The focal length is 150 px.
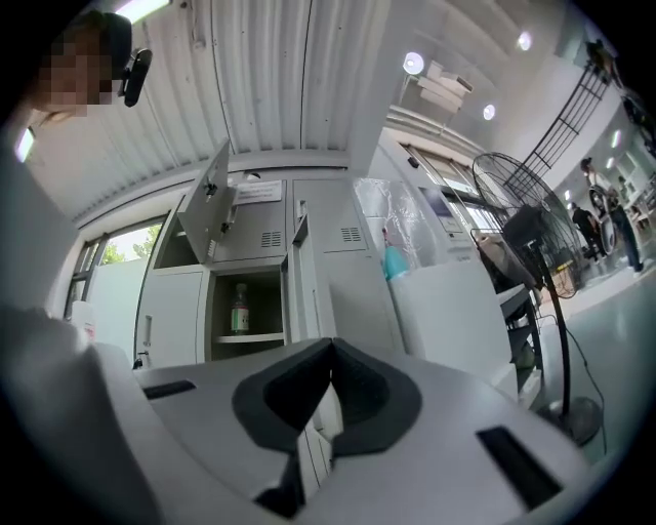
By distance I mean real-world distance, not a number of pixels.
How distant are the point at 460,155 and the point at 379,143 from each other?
140.00 inches

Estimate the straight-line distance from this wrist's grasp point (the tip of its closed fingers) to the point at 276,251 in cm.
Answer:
44.1

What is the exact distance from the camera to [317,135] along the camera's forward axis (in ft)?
4.446

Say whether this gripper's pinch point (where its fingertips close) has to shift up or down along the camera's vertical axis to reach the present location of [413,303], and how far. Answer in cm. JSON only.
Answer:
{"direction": "down", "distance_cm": 6.9}

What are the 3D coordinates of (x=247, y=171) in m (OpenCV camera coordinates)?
(-0.881, -0.947, 1.361)

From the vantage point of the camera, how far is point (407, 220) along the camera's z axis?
0.769m

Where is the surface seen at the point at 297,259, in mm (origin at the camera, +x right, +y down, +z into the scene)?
(-80, -6, 357)

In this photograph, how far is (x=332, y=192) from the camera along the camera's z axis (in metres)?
0.674

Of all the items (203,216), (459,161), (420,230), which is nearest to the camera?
(203,216)

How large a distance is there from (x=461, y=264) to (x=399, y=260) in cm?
28.4

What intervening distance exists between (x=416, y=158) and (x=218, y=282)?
4.110 m

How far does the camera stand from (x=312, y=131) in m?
1.306

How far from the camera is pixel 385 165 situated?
1.770 m

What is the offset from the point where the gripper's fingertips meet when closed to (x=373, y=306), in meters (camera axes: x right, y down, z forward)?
(0.135, 0.082, 0.352)

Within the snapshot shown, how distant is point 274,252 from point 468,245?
1824 mm

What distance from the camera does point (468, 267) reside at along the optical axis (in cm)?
52.6

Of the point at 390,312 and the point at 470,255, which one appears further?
the point at 470,255

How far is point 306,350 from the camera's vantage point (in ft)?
0.298

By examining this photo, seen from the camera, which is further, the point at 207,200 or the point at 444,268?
the point at 444,268

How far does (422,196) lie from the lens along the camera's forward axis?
155.3 centimetres

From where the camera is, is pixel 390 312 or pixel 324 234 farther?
pixel 324 234

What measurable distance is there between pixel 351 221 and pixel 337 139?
56.67 inches

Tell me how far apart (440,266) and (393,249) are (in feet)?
0.617

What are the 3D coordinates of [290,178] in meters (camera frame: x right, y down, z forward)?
(-0.202, -0.407, 0.687)

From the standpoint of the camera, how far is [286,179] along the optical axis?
2.226 ft

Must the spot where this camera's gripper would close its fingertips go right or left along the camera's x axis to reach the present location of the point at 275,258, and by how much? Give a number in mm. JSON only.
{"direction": "left", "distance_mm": 178}

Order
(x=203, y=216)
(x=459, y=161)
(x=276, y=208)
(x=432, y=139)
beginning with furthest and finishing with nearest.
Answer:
(x=459, y=161)
(x=432, y=139)
(x=276, y=208)
(x=203, y=216)
